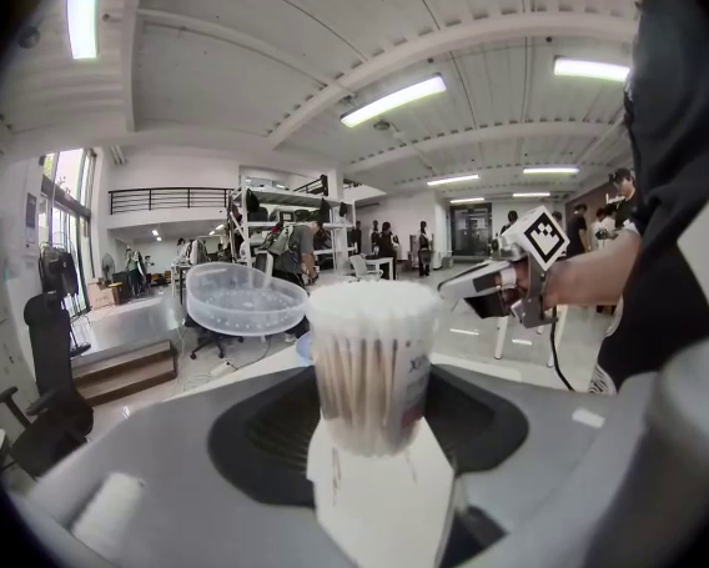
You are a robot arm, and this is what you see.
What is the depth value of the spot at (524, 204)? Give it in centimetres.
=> 459.2
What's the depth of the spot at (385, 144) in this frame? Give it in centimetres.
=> 289.4
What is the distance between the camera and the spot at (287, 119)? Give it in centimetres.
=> 194.2
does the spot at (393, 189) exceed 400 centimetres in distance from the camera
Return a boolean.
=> true
